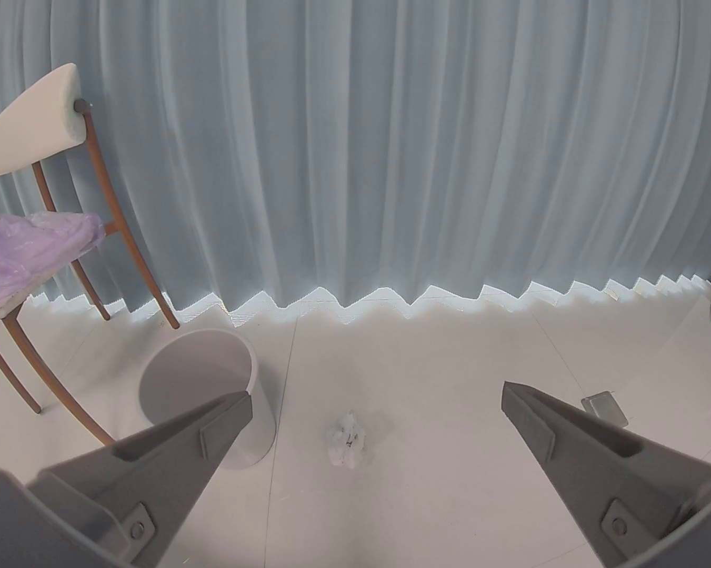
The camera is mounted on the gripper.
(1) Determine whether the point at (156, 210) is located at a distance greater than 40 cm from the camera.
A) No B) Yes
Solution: B
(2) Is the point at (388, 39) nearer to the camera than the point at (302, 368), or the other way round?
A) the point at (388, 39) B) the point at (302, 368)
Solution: A
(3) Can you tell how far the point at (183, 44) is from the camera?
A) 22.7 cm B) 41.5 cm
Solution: B
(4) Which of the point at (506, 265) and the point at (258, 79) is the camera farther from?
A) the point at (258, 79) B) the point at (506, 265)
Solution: B
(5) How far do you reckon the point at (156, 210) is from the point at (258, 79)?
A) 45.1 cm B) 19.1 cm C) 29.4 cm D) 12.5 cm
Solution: A
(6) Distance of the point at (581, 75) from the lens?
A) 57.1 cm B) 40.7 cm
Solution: B
